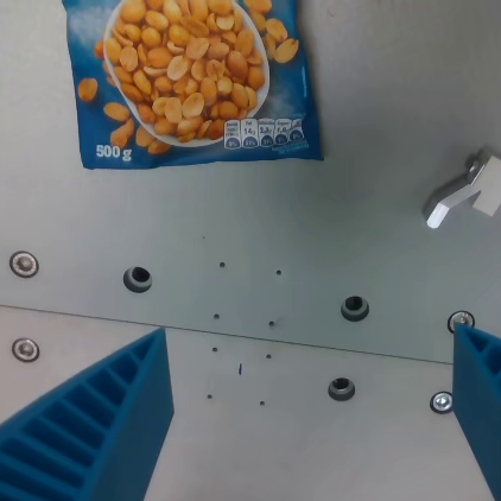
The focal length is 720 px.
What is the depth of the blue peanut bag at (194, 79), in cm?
39.9
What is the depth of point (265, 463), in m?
0.513
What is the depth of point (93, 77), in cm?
39.5
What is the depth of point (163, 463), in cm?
51.2
